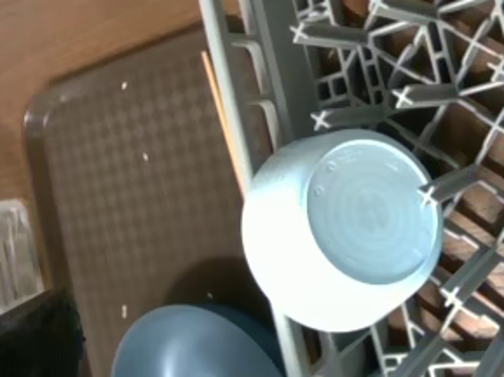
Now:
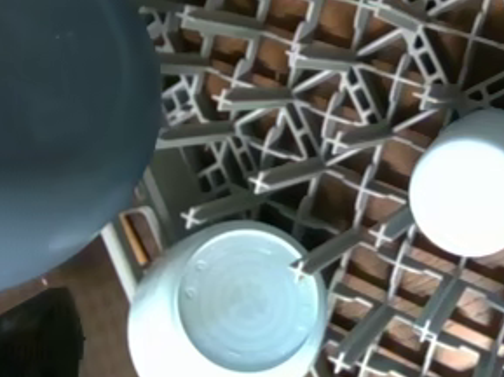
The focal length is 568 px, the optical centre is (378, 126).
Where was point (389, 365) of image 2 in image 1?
[483, 310]
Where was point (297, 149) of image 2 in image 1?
[430, 72]
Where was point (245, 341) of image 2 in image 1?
[362, 251]
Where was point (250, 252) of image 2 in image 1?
[378, 164]
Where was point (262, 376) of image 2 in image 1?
[373, 289]
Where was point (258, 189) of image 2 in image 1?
[400, 103]
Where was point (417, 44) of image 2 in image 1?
out of view
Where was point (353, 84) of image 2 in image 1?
out of view
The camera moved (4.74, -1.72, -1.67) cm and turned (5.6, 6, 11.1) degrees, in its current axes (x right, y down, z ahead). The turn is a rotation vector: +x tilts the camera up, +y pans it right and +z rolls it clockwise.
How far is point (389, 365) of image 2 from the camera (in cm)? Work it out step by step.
Same point in image 1: (483, 310)
Lens distortion: small
Without the rotation = (483, 310) rotated by (-5.6, -6, -11.1) degrees = (465, 351)
Parallax in x = 465 − 389 = 76 px
Pixels from centre = 465 − 378 = 87 px
Depth = (focal length × move right − pixels from centre × move ahead) / parallax = (568 × 4.74 − 87 × (-1.67)) / 76 = (2692.32 − (-145.29)) / 76 = 2837.61 / 76 = 37.3 cm
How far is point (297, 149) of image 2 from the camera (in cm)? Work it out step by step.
Same point in image 1: (430, 72)
Lens distortion: small
Without the rotation = (430, 72) rotated by (-5.6, -6, -11.1) degrees = (365, 124)
Parallax in x = 365 − 297 = 68 px
Pixels from centre = 365 − 378 = -13 px
Depth = (focal length × move right − pixels from centre × move ahead) / parallax = (568 × 4.74 − (-13) × (-1.67)) / 68 = (2692.32 − 21.71) / 68 = 2670.61 / 68 = 39.3 cm
